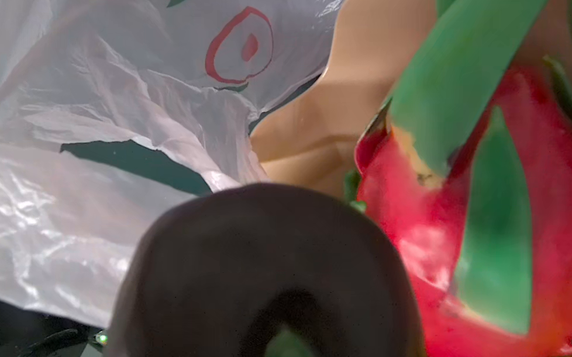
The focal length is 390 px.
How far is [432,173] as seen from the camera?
13.7cm

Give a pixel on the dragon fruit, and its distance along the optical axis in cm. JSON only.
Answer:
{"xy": [529, 240], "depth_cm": 12.6}

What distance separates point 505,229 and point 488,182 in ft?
0.044

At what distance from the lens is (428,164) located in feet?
0.449

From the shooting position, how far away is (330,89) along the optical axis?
0.676 feet

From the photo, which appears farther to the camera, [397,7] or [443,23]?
[397,7]

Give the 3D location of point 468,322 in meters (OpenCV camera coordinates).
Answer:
(0.057, 0.042, 0.138)

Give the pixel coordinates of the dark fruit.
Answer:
(255, 301)

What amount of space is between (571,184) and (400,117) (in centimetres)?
5.3

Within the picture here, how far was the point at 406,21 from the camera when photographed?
0.560 ft

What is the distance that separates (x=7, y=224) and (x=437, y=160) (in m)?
0.141

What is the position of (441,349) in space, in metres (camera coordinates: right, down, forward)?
(0.054, 0.055, 0.153)

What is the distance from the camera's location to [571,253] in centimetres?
13.3

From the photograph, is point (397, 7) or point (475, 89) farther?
point (397, 7)

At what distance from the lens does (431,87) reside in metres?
0.130

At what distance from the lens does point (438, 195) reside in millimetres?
137

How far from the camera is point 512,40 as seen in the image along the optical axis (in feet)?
0.404
